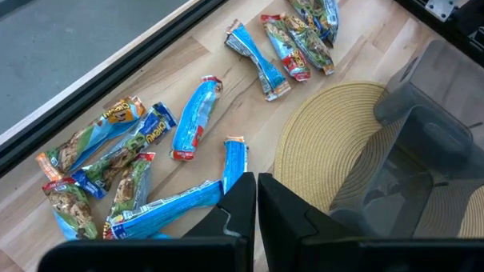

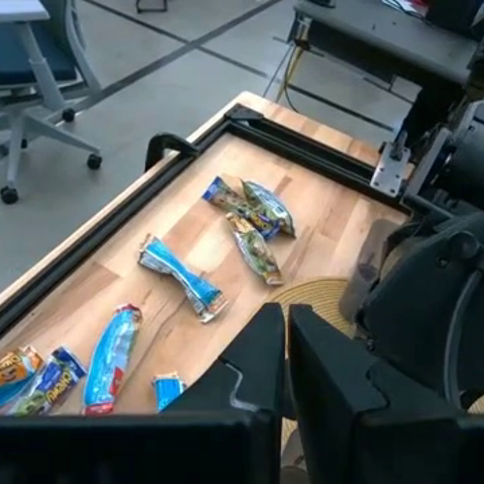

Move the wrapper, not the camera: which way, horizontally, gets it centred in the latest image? right
